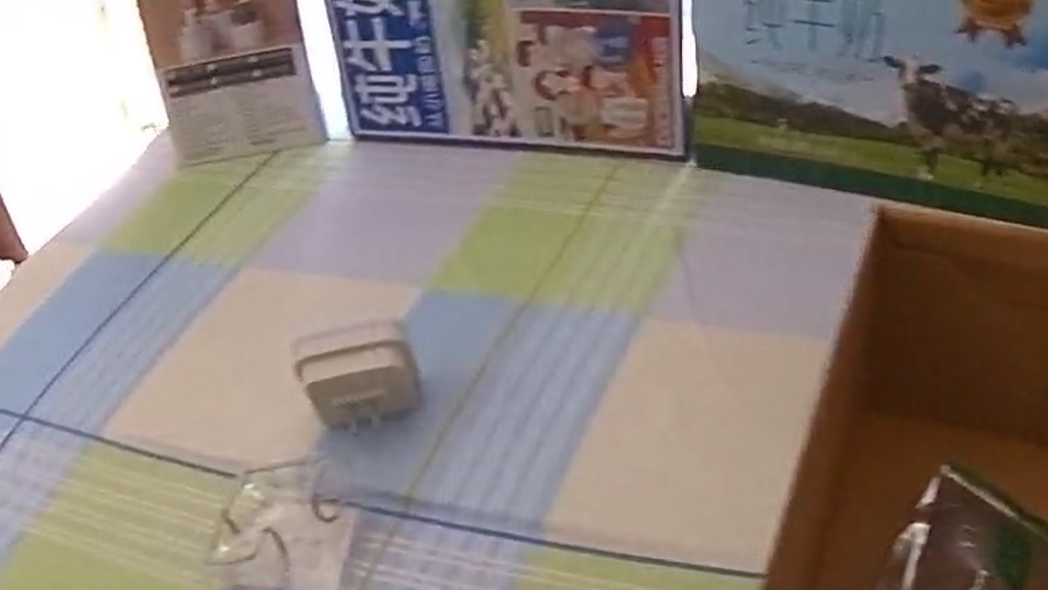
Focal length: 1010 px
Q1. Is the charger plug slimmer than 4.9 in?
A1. yes

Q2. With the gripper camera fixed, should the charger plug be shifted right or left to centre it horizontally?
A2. right

